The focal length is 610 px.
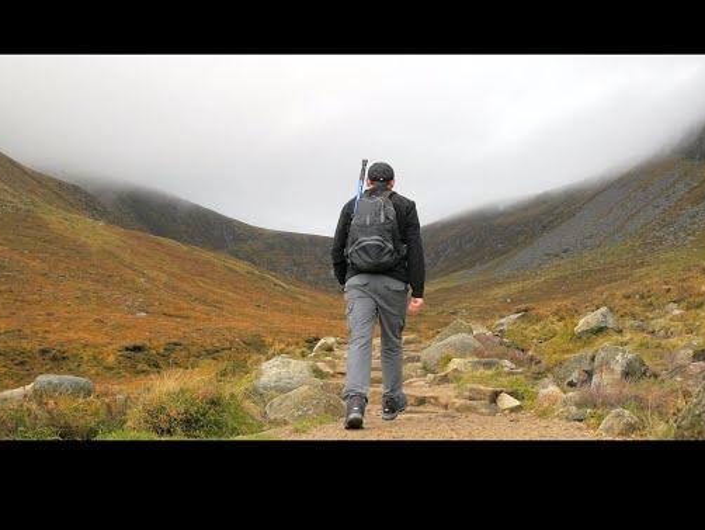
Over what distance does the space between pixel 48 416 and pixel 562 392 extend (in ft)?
21.6

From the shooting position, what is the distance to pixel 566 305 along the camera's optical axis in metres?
27.8

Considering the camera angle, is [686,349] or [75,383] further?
[75,383]

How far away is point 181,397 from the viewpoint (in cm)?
747

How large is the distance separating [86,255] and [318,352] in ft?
166

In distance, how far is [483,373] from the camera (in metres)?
11.9

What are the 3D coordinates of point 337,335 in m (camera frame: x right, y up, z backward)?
(-1.12, -5.45, -47.97)

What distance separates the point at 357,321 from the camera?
627 cm

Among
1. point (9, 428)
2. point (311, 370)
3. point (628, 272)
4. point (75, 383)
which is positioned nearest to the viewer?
point (9, 428)

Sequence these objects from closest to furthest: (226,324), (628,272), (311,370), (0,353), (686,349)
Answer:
(686,349), (311,370), (0,353), (226,324), (628,272)

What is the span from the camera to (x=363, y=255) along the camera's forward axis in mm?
6150

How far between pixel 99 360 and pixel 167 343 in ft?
16.4

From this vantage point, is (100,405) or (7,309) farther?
(7,309)

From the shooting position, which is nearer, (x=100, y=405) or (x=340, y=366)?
(x=100, y=405)

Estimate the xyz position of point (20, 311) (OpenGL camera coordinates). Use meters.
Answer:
(-22.38, -3.11, -42.65)

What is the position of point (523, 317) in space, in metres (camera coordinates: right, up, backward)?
(8.16, -2.48, -29.03)

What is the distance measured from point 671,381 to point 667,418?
2.57 metres

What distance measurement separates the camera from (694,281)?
1960 centimetres

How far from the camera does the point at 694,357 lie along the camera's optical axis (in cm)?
908

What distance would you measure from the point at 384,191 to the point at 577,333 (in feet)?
33.8

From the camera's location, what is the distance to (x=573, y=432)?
241 inches

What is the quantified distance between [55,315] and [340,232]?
41.7 meters

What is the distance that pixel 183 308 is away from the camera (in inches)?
2238
